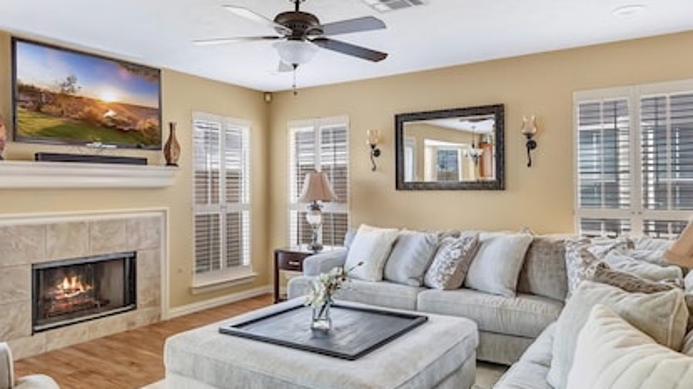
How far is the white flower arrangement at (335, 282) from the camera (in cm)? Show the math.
Endpoints: (358, 262), (321, 308)
Actual size ~ 34.3 cm
Size in pixels = sqrt((358 - 321)**2 + (308 - 262)**2) = 59 px
Focal length ~ 500 px
Depth = focal length * actual size / size in pixels = 500 * 34.3 / 59 = 290.7 cm
